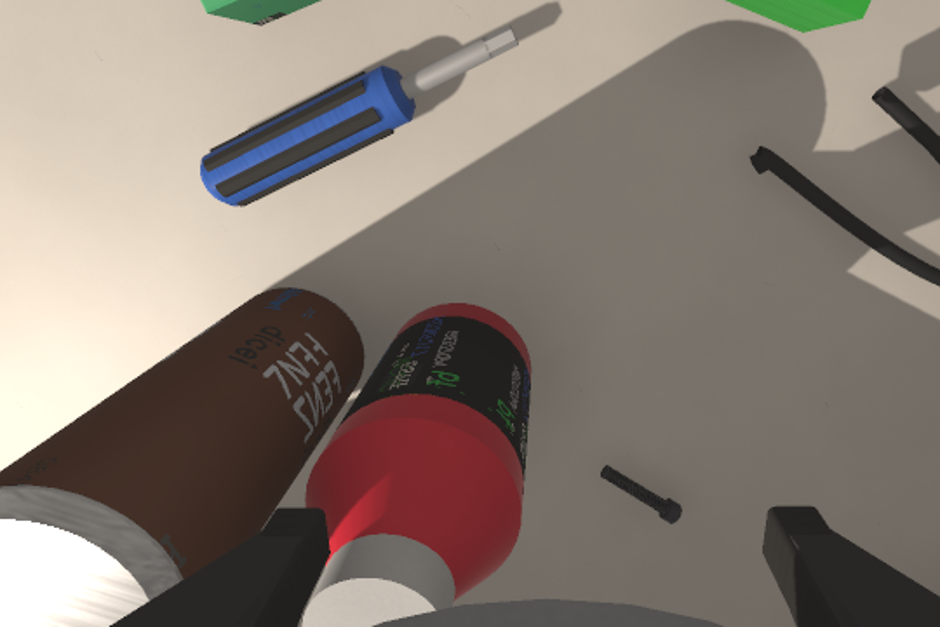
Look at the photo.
the screwdriver @ [331, 124] left/right of gripper:
left
Euclidean distance to the bolt @ [644, 495] from fingertips (cm):
15.2
the can @ [169, 465] lateral position vs fingertips (cm; use signs: + is left):
8.2
the bottle @ [425, 471] side relative to gripper (left/right):
left
required lateral move for pixel [686, 206]:
right
viewer distance to the can @ [169, 465] (cm):
13.3
